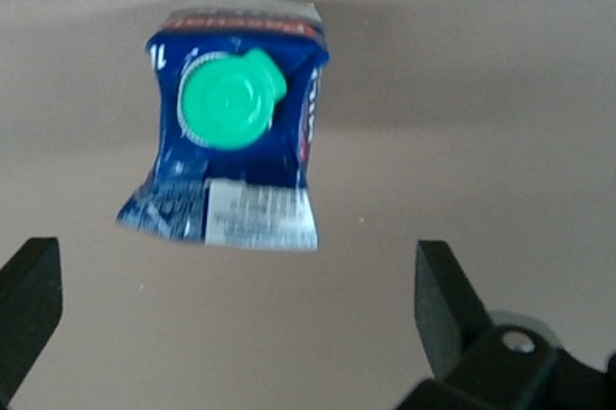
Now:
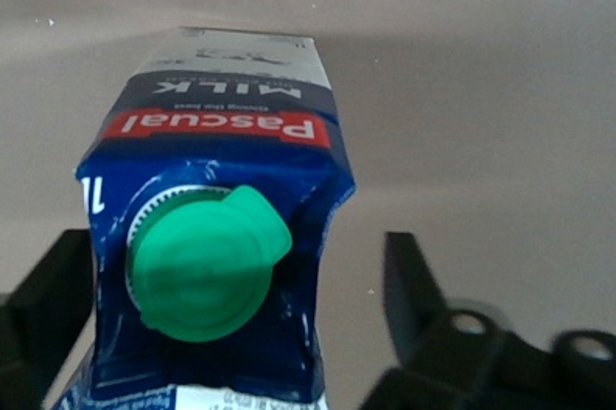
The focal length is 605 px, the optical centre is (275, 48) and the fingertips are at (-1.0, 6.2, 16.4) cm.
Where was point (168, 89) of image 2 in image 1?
[203, 11]
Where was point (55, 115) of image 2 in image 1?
[103, 65]
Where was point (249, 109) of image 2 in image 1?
[260, 19]
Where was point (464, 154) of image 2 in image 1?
[444, 102]
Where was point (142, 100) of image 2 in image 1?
[185, 15]
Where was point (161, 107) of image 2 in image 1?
[199, 17]
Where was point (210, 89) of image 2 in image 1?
[232, 12]
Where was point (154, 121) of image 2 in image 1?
[196, 22]
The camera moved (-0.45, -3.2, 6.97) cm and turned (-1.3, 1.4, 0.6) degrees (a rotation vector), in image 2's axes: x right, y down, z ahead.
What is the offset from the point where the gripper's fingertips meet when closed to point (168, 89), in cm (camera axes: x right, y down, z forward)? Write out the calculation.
In image 1: (203, 11)
Lens distortion: small
Without the rotation = (203, 11) rotated by (1.3, -1.4, -0.6) degrees = (187, -2)
Parallax in y = -2 - 89 = -91 px
Pixels from centre = -2 - 48 = -50 px
Depth = (focal length * move down - pixels from centre * move ahead) / parallax = (605 * (-3.2) - (-50) * 6.97) / (-91) = (-1936 - (-348.5)) / (-91) = -1587.5 / (-91) = 17.4 cm
Right of the camera = (x - centre x) * depth / focal length = (168 - 275) * 17.4 / 605 = -3.1 cm
Down from the camera = (y - centre y) * depth / focal length = (89 - 48) * 17.4 / 605 = 1.2 cm
From the fingertips = (right, down, depth) - fingertips = (-3.1, 1.2, 17.4) - (-1.0, 6.2, 16.4) = (-2.1, -5.0, 1.0) cm
Would the fingertips close on that exact spot? no
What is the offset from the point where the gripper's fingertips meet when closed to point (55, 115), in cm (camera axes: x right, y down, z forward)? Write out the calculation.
In image 1: (103, 65)
Lens distortion: small
Without the rotation = (103, 65) rotated by (1.3, -1.4, -0.6) degrees = (87, 53)
Parallax in y = 53 - 115 = -62 px
Pixels from centre = 53 - 48 = 5 px
Depth = (focal length * move down - pixels from centre * move ahead) / parallax = (605 * (-3.2) - 5 * 6.97) / (-62) = (-1936 - 34.85) / (-62) = -1970.85 / (-62) = 31.8 cm
Right of the camera = (x - centre x) * depth / focal length = (55 - 275) * 31.8 / 605 = -11.6 cm
Down from the camera = (y - centre y) * depth / focal length = (115 - 48) * 31.8 / 605 = 3.5 cm
From the fingertips = (right, down, depth) - fingertips = (-11.6, 3.5, 31.8) - (-1.0, 6.2, 16.4) = (-10.6, -2.7, 15.4) cm
Would the fingertips close on that exact spot? no
